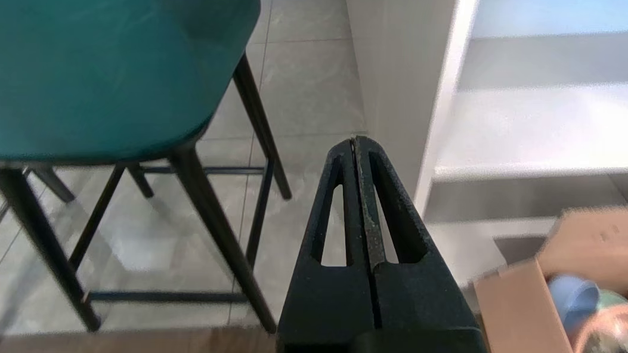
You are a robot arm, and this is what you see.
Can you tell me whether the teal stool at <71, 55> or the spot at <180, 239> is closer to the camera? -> the teal stool at <71, 55>
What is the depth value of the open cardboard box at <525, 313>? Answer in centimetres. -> 64.0 cm
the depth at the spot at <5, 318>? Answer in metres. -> 0.907 m
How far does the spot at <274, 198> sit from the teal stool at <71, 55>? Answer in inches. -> 31.5 in
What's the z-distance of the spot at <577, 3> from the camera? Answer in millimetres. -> 668 mm
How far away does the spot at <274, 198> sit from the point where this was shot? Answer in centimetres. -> 109.6 cm
